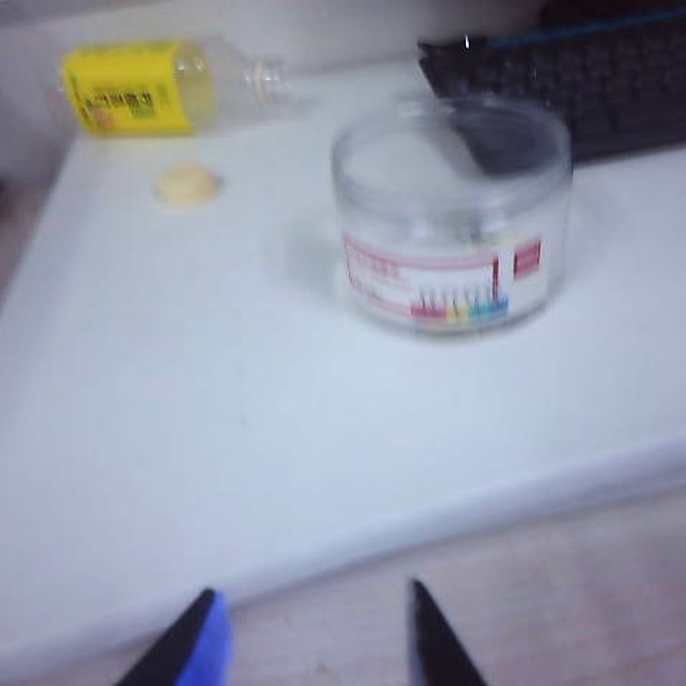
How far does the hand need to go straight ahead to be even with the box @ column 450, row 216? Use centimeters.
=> 16.7
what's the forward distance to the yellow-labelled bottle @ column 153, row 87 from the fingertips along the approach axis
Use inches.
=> 16.2
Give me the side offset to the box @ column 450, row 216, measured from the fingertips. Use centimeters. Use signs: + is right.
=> 3.4
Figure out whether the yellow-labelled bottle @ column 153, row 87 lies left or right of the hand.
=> left
